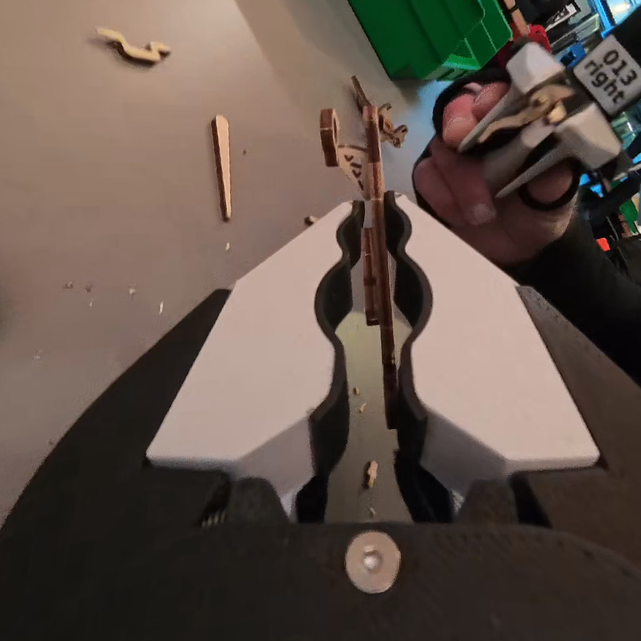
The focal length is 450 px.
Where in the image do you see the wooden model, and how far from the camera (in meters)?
[374,233], 0.131 meters

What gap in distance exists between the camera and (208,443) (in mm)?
72

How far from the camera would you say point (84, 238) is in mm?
147

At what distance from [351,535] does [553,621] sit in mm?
22

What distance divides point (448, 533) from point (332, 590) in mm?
14

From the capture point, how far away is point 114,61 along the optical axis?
0.173m

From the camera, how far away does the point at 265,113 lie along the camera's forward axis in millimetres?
235

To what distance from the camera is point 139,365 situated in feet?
0.276

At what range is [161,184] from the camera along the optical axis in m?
0.173

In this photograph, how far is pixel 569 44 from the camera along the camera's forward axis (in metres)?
2.411

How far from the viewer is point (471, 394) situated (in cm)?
7.2

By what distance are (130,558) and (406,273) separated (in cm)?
6.8

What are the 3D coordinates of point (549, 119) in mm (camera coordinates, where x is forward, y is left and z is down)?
(145, -84, -73)

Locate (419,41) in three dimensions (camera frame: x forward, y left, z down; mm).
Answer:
(363, -90, -251)
